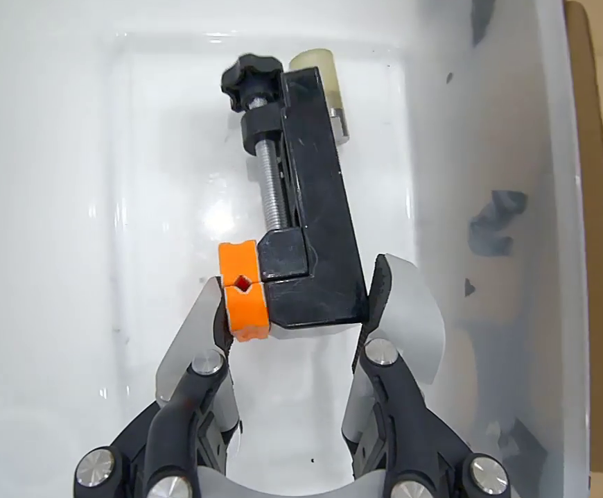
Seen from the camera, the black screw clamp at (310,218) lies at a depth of 116 millimetres.
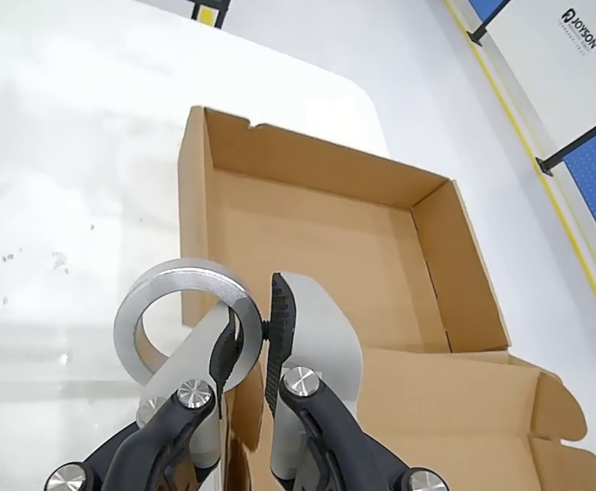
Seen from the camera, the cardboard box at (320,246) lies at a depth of 395 millimetres.
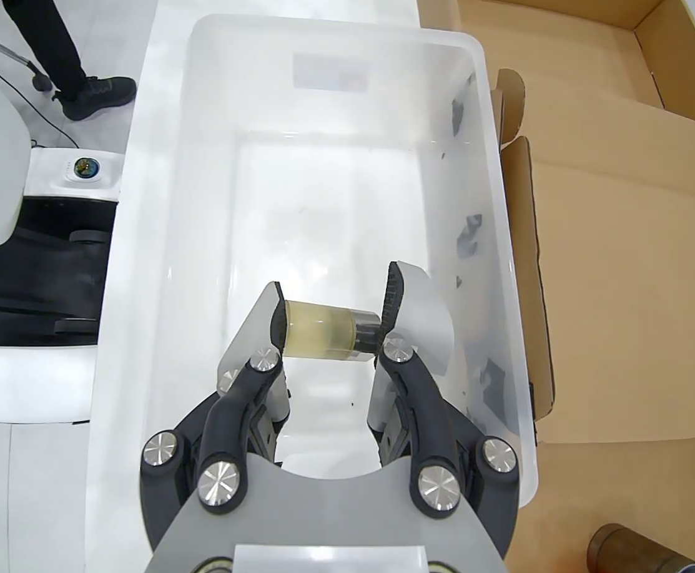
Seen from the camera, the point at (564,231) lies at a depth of 230 millimetres.
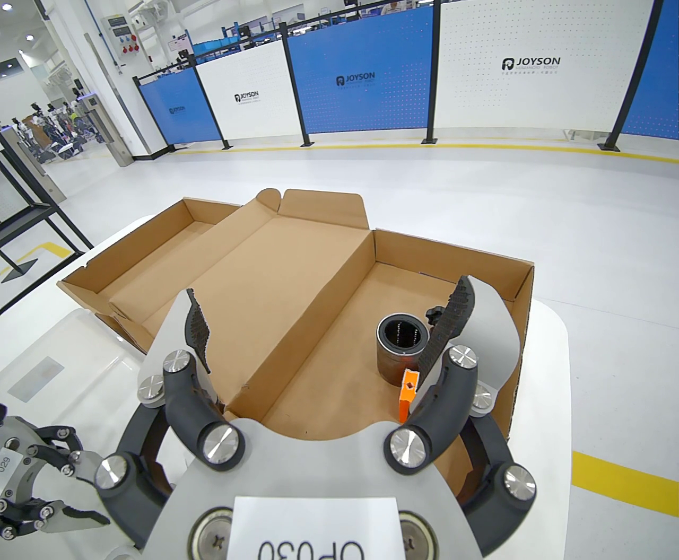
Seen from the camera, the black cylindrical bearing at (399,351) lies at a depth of 241 millimetres.
